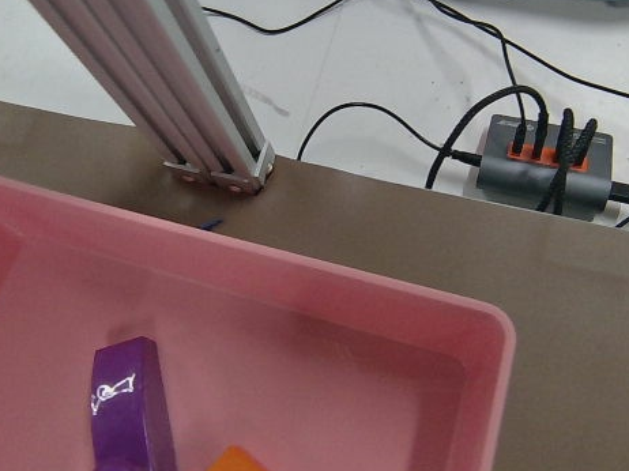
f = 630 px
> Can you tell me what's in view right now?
I see a pink bin holding a purple object and part of an orange one, next to a metal post on a brown surface, with a grey hub and black cables behind.
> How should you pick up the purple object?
Grip it gently across its narrow sides and lift straight up.
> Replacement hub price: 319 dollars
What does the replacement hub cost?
319 dollars
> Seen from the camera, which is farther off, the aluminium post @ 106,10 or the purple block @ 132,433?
purple block
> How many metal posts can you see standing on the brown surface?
There is one metal post standing on the brown surface.
